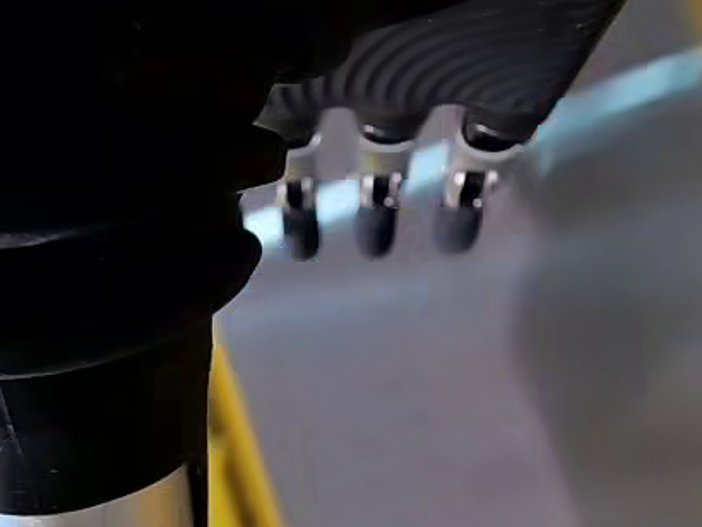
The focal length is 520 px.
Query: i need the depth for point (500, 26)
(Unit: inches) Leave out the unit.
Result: 3.4
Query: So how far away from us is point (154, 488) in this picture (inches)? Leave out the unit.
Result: 3.0
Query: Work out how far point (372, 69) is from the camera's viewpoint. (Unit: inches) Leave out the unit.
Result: 3.7
